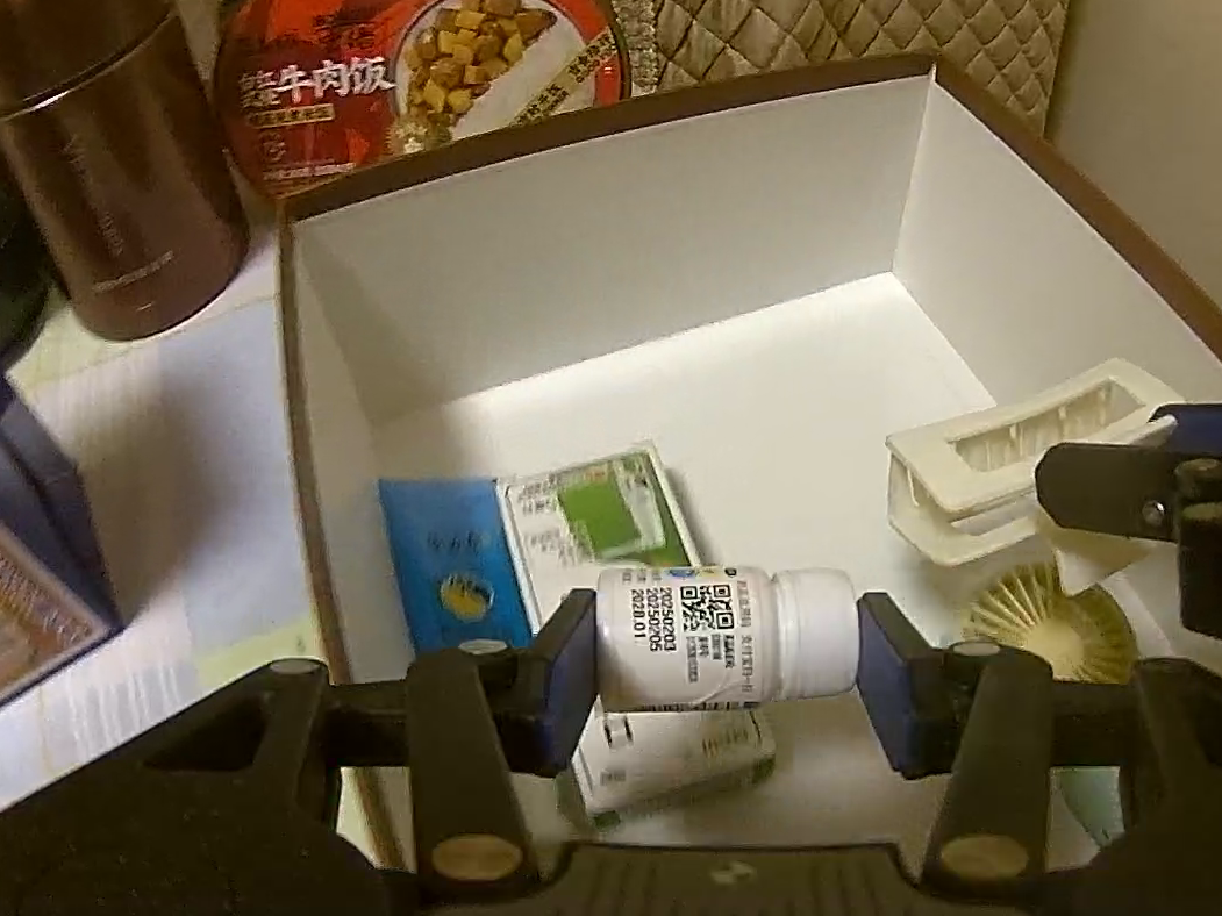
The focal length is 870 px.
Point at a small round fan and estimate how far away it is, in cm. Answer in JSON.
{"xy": [1081, 634], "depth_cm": 24.6}
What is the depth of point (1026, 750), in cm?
7.7
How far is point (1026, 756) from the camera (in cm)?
7.6
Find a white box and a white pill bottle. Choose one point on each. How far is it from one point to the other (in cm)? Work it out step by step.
White box: at (758, 277), depth ≈ 35.8 cm
White pill bottle: at (687, 638), depth ≈ 13.5 cm
Gap in the image plane ≈ 9.1 cm
Depth gap = 35.8 − 13.5 = 22.3 cm
Total distance = √(gap in the image plane² + depth gap²) = √(9.1² + 22.3²) = 24.1 cm
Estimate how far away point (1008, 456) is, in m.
0.203
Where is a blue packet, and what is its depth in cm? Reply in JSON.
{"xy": [455, 575], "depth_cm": 26.9}
